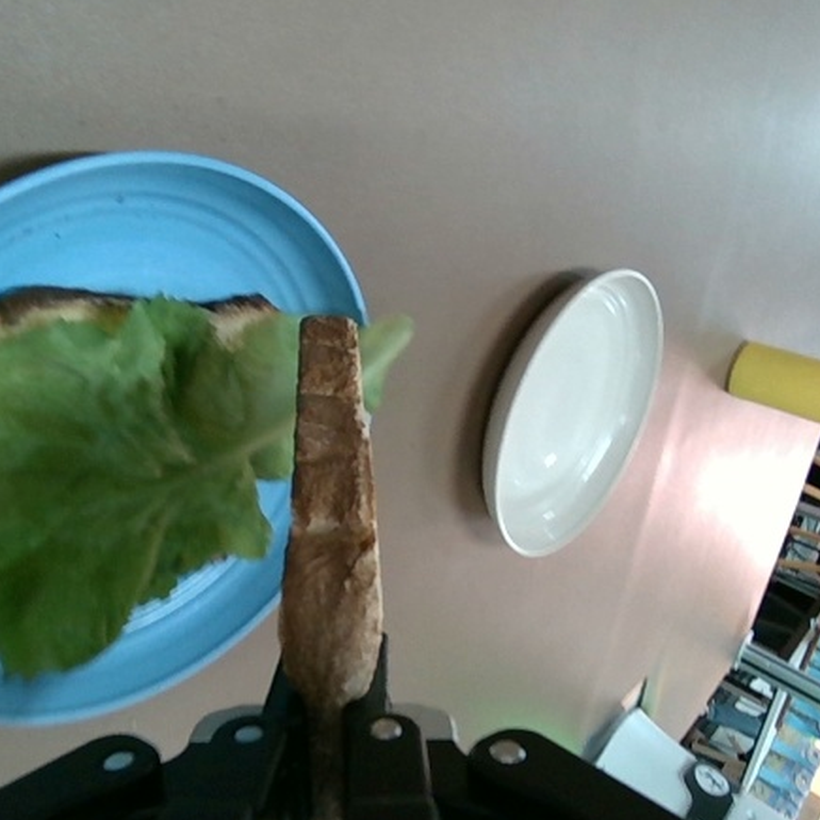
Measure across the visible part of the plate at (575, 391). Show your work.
Physical size ≈ 19.4 cm
Opposite edges: (516, 552), (620, 270)
Apparent size = √((620 - 516)² + (552 - 270)²) = 301 px
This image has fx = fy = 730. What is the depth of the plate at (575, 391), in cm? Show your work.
Distance from the camera = focal length × physical size / apparent size = 730 × 19.4 / 301 = 47.0 cm
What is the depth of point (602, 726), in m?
0.870
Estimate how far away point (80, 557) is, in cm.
22.0
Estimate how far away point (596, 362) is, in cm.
51.7
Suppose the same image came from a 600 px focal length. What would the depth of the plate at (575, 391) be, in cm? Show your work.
Distance from the camera = focal length × physical size / apparent size = 600 × 19.4 / 301 = 38.7 cm
